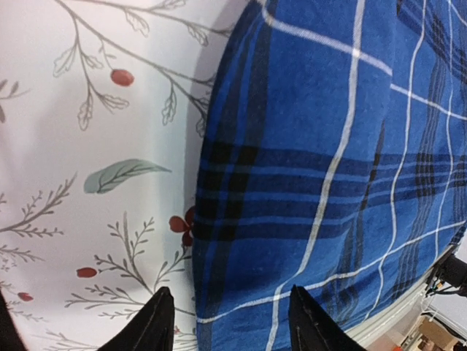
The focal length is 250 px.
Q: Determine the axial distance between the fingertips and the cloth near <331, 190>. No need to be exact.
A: 1 in.
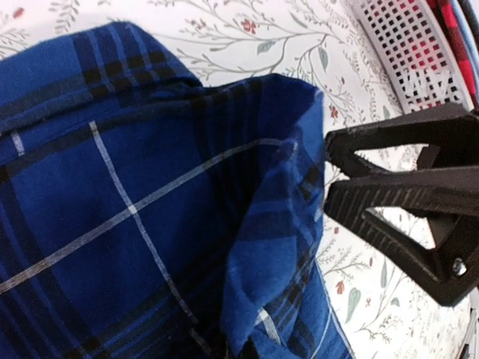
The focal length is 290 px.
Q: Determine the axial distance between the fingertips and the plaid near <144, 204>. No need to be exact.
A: 2 in.
